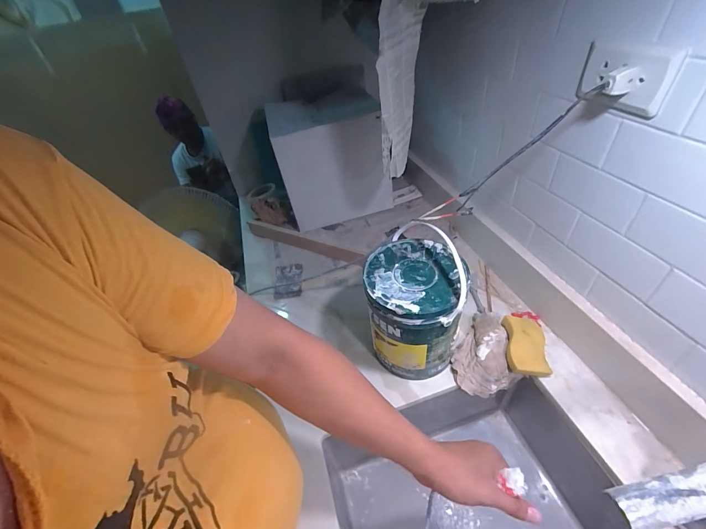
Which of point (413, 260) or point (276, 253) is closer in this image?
point (413, 260)

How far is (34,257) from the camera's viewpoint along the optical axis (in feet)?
0.562

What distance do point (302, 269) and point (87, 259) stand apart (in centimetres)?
69.0

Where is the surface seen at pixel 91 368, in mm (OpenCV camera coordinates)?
(-152, 60, 184)

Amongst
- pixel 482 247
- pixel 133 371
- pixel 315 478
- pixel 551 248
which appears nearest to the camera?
pixel 133 371

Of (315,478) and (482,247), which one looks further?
(482,247)

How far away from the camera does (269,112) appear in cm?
93.7

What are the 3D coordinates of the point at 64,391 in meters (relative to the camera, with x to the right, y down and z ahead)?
(-0.156, 0.069, 0.172)

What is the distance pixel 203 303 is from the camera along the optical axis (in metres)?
0.265

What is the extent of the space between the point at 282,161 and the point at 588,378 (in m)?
0.848

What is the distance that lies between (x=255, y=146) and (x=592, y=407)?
1.199 meters

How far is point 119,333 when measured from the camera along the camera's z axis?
20.8 centimetres

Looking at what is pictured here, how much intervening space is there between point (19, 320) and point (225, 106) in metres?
1.359

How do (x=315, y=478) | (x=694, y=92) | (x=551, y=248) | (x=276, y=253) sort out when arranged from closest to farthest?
(x=694, y=92) < (x=315, y=478) < (x=551, y=248) < (x=276, y=253)

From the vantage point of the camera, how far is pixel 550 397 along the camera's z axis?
0.573 meters

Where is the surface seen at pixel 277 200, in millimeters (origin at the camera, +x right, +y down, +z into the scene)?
(-244, -206, 1029)

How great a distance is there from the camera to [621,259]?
1.629ft

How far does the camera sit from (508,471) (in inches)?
15.26

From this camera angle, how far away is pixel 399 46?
0.545 metres

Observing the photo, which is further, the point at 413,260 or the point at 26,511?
the point at 413,260

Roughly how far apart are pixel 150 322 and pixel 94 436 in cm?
7.6

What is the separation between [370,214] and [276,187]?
1.308 ft

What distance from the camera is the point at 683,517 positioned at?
0.728 feet
